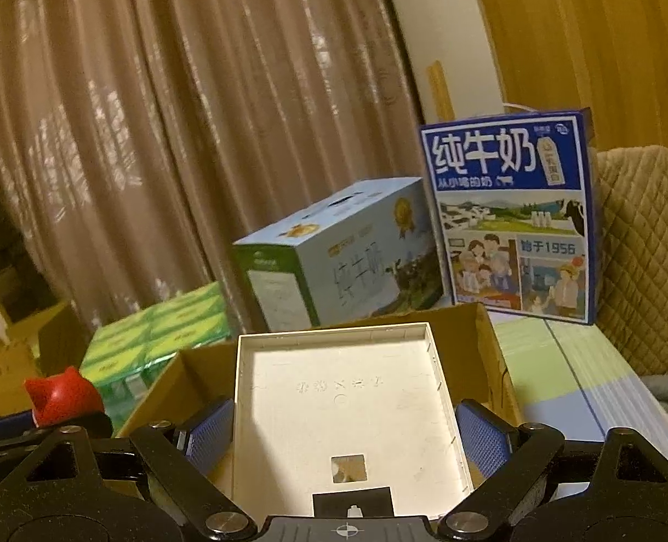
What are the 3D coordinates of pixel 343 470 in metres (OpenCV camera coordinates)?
(0.003, 0.065, 0.123)

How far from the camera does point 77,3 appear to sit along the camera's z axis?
1152mm

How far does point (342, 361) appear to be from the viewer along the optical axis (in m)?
0.154

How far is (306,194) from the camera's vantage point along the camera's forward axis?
55.55 inches

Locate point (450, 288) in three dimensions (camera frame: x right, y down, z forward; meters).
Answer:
(0.178, 0.025, 0.608)

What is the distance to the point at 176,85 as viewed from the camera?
4.163 ft

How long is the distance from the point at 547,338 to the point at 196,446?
0.493m

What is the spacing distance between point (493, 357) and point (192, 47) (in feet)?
4.647

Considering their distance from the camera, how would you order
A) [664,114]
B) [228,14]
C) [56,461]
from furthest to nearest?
[228,14], [664,114], [56,461]

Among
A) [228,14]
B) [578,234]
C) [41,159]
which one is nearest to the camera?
[578,234]

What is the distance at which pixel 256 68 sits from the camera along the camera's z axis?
1286 mm

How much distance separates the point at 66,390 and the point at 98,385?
37.0 centimetres

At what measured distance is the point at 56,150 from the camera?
1.386m

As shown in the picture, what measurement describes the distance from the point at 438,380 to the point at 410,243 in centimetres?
44.8

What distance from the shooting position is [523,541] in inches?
1.80

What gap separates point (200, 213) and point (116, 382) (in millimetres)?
981

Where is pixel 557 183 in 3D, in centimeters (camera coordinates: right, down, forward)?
(26.1, -10.8, 42.5)

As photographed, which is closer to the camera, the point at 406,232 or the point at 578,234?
the point at 578,234

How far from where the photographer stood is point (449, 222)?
1.833ft

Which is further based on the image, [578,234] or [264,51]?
[264,51]

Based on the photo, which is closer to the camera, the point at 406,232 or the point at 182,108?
the point at 406,232

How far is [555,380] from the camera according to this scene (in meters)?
0.403

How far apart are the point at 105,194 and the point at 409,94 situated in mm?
1216
